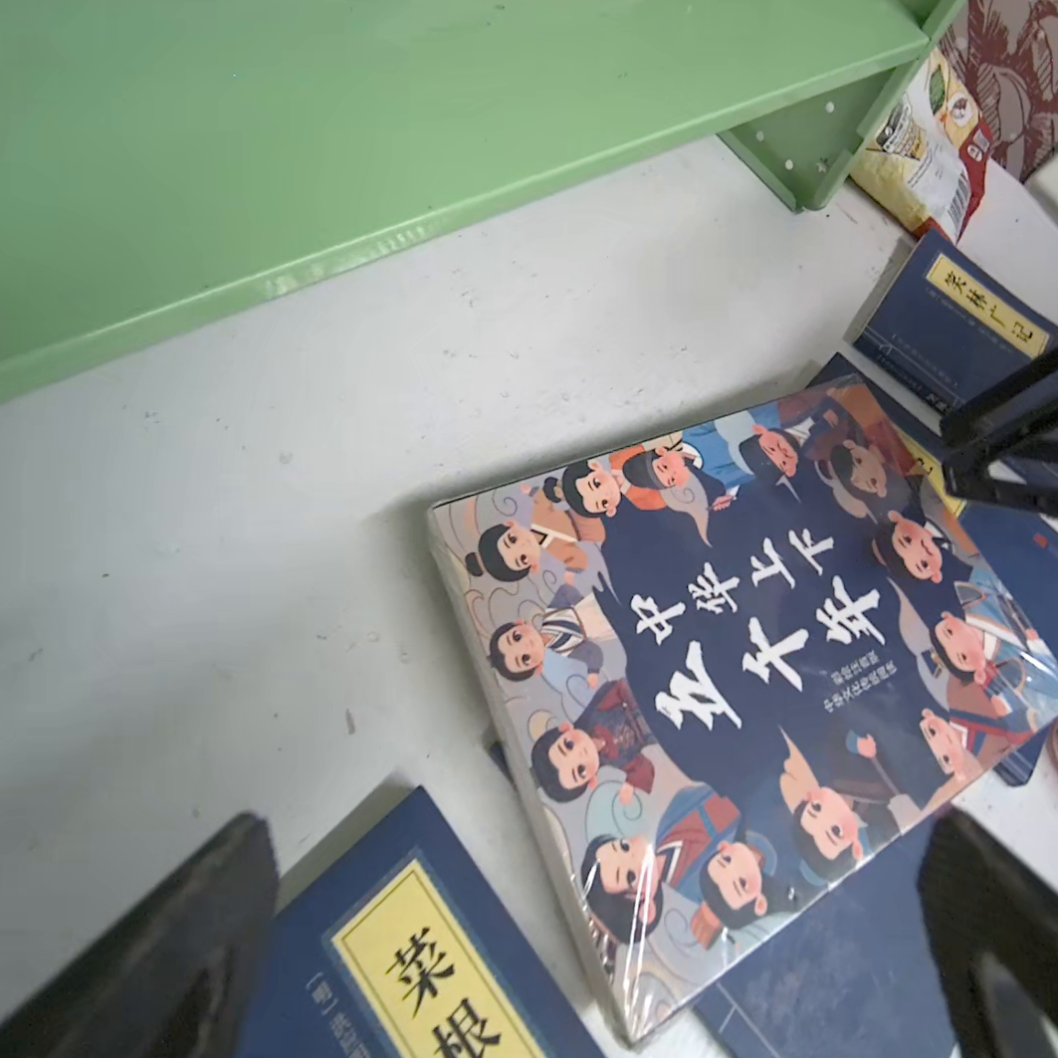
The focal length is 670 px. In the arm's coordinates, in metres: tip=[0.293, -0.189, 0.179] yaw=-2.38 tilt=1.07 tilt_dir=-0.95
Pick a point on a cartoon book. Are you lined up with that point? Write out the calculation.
Cartoon book: at (762, 661)
Going straight down, the gripper lands at: (475, 900)
Error right in the image ≈ 0.104 m
Error up in the image ≈ 0.074 m
Image right, in the arm's axes = (cos(yaw), sin(yaw)) = (cos(-2.38), sin(-2.38)) = (-0.724, -0.690)
Image up, in the arm's axes = (-sin(yaw), cos(yaw)) = (0.690, -0.724)
Move = error right × image right + error up × image up = 0.104 × (-0.724, -0.690) + 0.074 × (0.690, -0.724) = (-0.024, -0.125) m
New position = tip + move = (0.293, -0.189) + (-0.024, -0.125) = (0.269, -0.314) m
Distance to move = √((-0.024)² + (-0.125)²) = 0.127 m
Lined up (within 0.02 m)? 0.127 ≥ 0.02, so no
